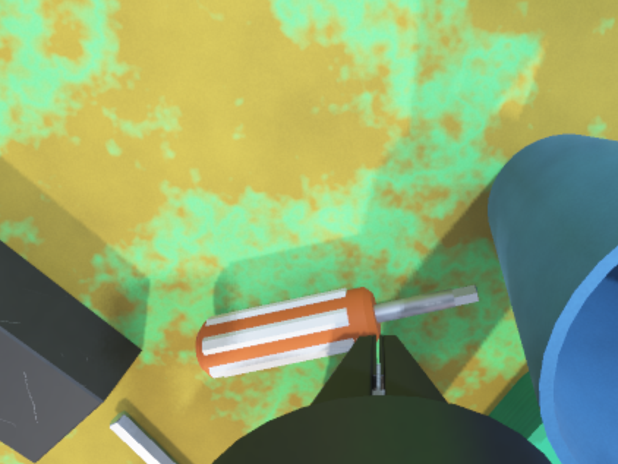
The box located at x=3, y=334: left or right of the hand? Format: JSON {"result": "left"}
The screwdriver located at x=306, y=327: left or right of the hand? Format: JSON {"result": "left"}
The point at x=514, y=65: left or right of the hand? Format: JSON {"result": "right"}
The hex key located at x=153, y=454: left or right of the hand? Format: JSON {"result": "left"}
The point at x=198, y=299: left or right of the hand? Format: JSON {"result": "left"}
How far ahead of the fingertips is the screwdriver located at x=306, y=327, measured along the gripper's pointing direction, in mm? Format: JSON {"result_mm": 21}
